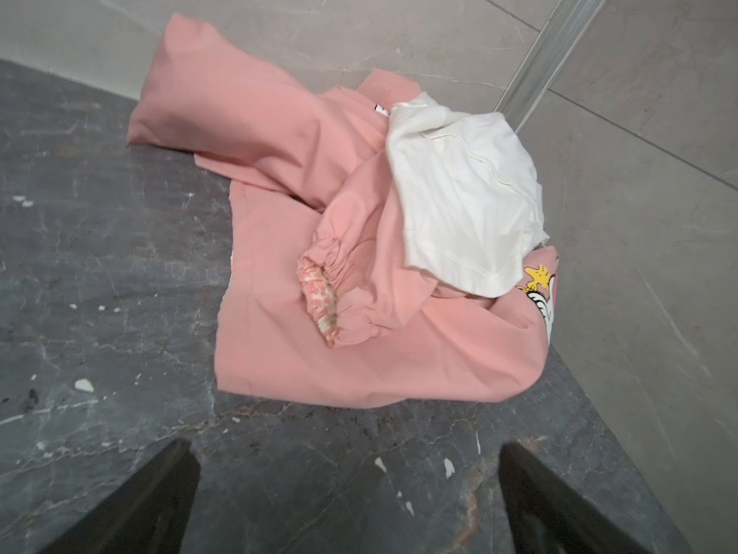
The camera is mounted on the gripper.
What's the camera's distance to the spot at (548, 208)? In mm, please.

449 millimeters

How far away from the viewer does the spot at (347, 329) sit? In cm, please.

17.0 centimeters

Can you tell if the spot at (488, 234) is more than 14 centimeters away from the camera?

yep

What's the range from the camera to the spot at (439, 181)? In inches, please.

9.6 inches

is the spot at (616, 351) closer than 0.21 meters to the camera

nope

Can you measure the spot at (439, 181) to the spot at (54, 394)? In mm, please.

258 millimeters

